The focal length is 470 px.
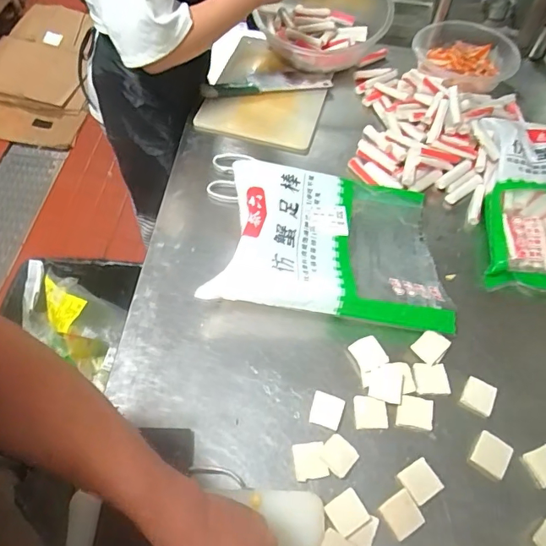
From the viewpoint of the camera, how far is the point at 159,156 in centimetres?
103.2

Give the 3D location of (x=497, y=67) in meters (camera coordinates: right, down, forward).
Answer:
(0.507, -0.465, 1.070)

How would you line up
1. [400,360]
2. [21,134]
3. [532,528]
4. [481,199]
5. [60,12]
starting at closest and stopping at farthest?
[532,528] < [400,360] < [481,199] < [21,134] < [60,12]

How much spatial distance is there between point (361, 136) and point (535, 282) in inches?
16.77

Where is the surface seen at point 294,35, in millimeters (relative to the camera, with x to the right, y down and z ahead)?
(50, -546, 1090)

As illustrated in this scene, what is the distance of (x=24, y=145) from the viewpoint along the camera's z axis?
81.61 inches

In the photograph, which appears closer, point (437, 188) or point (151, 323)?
point (151, 323)

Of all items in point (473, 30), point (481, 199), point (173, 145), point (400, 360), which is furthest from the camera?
point (473, 30)

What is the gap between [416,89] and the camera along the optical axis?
1.00 m

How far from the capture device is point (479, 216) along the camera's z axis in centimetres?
85.6

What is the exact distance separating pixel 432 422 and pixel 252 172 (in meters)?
0.46

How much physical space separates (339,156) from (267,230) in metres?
0.31

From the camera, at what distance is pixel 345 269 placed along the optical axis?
28.48 inches

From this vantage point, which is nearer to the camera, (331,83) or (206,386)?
(206,386)

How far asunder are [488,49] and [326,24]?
1.271 ft

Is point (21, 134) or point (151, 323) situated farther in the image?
point (21, 134)

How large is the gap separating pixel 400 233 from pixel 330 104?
0.38 meters

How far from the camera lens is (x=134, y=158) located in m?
1.06

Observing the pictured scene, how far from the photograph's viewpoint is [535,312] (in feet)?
2.56

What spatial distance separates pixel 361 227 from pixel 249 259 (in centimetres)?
24.6

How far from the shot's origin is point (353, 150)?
0.94 meters

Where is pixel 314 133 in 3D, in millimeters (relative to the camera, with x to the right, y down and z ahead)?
(83, -278, 940)

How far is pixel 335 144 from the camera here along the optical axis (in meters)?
0.95
